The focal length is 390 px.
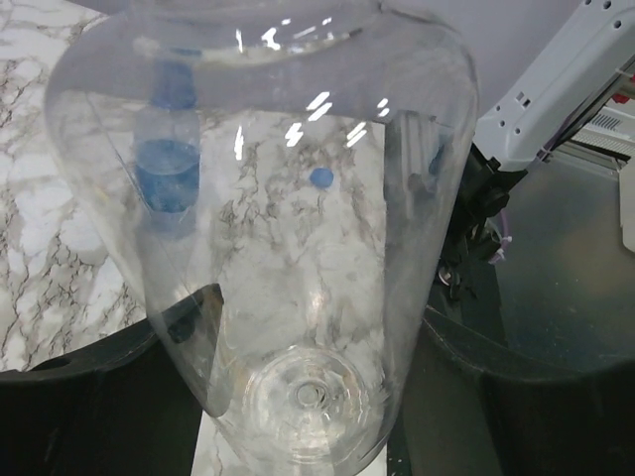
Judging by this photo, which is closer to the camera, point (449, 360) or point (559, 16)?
point (449, 360)

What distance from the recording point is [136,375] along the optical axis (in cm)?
8.0

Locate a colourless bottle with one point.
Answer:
(298, 248)

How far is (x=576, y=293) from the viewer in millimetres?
564

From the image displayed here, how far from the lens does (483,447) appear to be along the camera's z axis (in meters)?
0.064

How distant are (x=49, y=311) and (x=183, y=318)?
310 mm

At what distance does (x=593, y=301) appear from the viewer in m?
0.563

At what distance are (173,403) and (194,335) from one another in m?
0.022

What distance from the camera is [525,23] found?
0.603 meters

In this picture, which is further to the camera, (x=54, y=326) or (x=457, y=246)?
(x=457, y=246)

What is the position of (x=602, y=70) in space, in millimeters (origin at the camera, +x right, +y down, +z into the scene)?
(246, -150, 334)

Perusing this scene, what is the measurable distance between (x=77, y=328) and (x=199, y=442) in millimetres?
146

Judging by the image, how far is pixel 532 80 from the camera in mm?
373

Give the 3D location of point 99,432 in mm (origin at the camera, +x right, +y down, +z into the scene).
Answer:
(-38, 33, 67)

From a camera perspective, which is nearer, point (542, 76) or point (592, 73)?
point (592, 73)

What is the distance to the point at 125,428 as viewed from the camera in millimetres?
75

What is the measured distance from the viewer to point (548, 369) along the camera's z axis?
70 mm

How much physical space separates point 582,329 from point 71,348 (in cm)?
60.3
